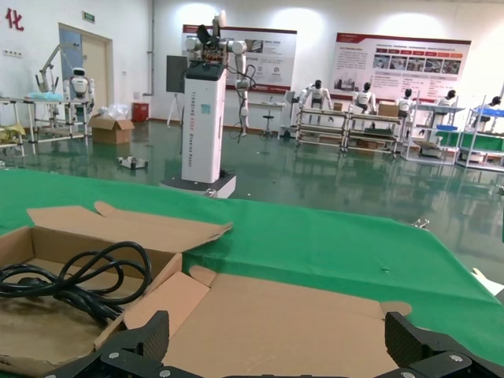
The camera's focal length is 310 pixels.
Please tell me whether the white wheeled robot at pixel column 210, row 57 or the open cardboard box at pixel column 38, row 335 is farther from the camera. That's the white wheeled robot.
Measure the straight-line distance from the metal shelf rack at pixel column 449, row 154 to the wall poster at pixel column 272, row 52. About 4075 millimeters.
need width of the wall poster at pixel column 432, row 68 About 1145 millimeters.
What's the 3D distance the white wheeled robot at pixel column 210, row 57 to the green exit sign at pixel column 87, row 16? Best guess: 4838 millimeters.
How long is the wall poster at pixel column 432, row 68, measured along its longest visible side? Around 2433 millimeters long.
